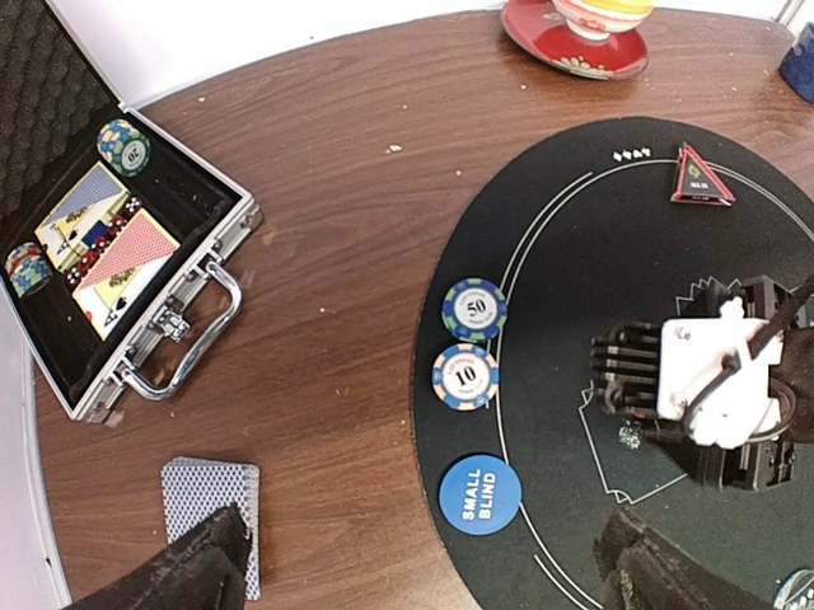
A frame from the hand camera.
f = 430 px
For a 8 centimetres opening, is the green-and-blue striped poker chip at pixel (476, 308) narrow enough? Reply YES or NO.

YES

